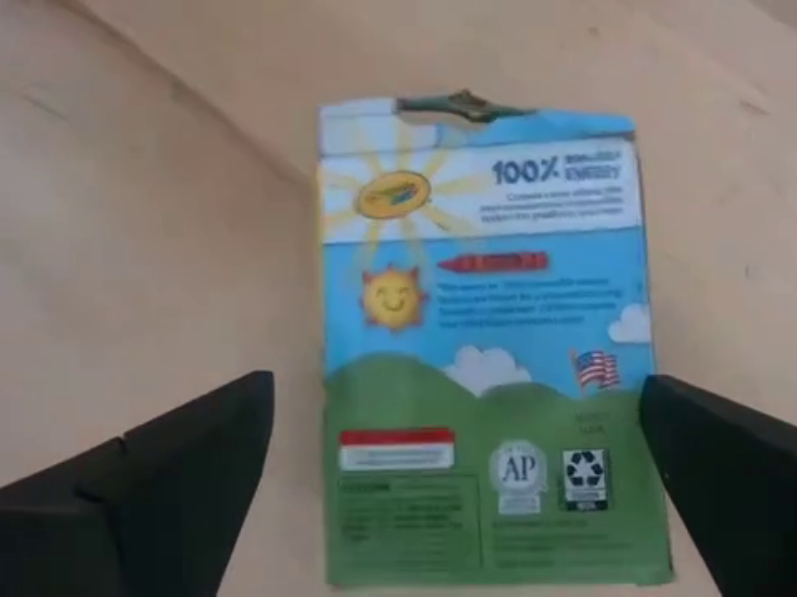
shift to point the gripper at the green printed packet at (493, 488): 0.2 inches to the right, 0.8 inches down
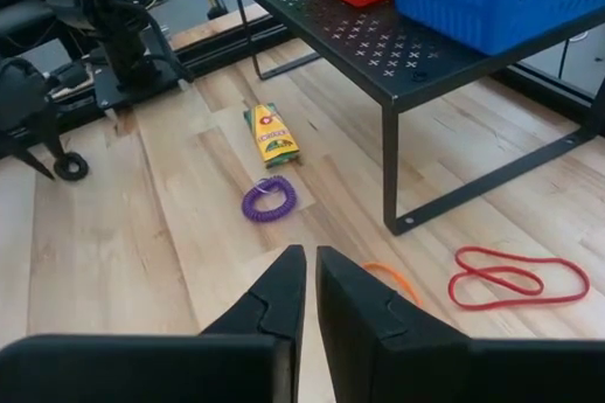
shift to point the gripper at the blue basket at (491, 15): 3.9 inches to the right, 2.9 inches up
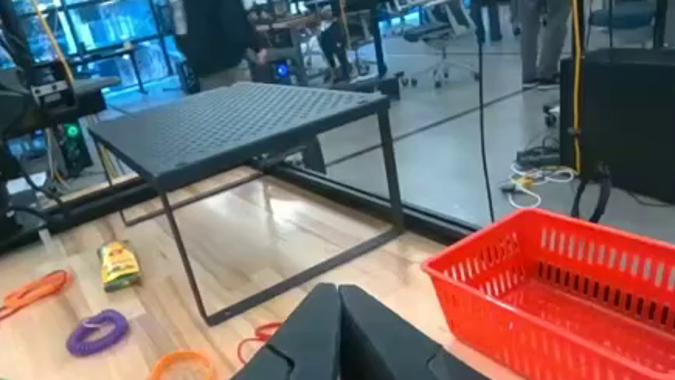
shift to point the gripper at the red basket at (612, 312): 7.9 inches to the right, 4.8 inches down
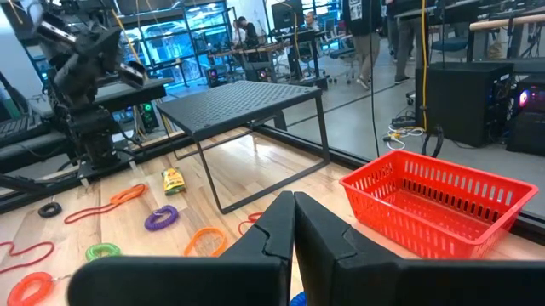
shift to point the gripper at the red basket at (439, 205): 7.8 inches to the right, 4.8 inches down
